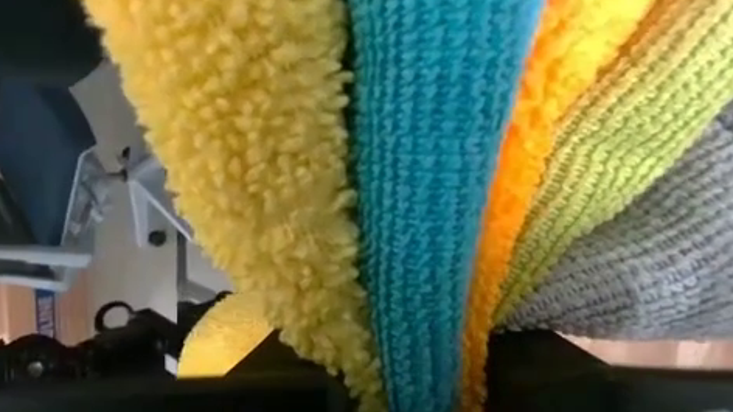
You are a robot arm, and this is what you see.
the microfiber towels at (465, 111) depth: 62mm
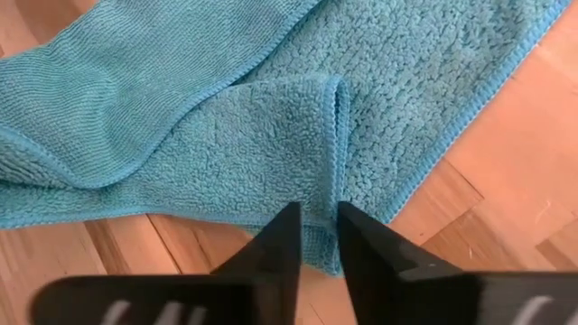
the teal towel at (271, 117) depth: 126mm
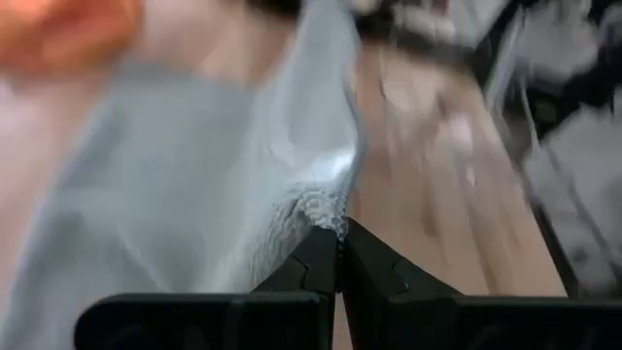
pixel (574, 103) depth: 576mm
